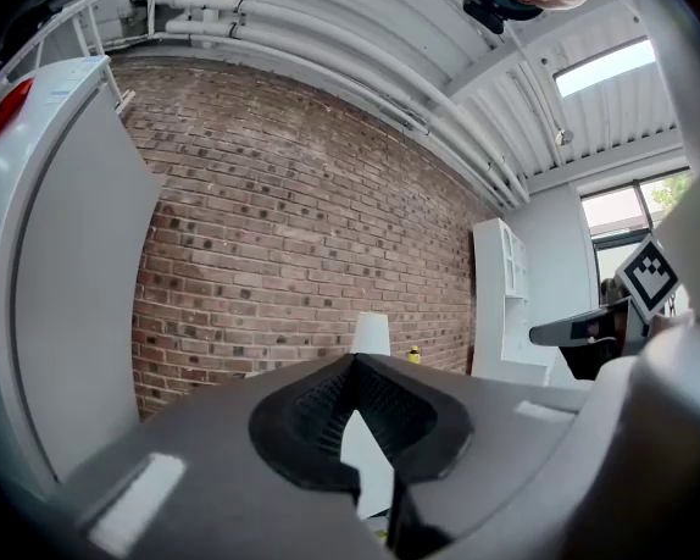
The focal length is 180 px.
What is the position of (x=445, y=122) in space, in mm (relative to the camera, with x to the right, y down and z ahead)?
(860, -1412, 1198)

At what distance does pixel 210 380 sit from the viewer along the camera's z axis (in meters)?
0.601

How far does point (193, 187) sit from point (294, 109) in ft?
2.434

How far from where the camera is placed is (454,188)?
1.543 m

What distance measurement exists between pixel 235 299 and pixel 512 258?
6.936 feet

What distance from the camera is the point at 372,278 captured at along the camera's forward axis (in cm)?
98.6

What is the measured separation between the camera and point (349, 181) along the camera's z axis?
3.137 feet

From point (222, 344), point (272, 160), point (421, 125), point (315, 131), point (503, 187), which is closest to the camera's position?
point (222, 344)

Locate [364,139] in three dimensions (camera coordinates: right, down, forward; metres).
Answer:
(0.089, -0.944, 1.037)

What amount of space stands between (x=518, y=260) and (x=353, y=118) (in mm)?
2185

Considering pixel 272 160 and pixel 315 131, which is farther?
pixel 315 131

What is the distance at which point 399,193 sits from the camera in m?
1.140

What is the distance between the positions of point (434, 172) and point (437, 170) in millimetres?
70

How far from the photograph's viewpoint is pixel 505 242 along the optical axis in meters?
1.343

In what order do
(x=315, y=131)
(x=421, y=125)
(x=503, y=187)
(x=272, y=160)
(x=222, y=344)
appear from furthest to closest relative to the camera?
(x=503, y=187) > (x=421, y=125) > (x=315, y=131) > (x=272, y=160) > (x=222, y=344)

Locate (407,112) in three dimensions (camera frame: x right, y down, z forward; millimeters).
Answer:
(456, -1330, 1092)

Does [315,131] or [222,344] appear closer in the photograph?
[222,344]

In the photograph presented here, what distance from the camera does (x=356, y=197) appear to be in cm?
96.9

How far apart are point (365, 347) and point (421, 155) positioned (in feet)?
5.250

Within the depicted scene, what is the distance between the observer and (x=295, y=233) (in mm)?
802

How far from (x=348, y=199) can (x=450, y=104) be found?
3.613 feet

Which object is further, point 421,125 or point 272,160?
point 421,125

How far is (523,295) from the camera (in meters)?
1.575
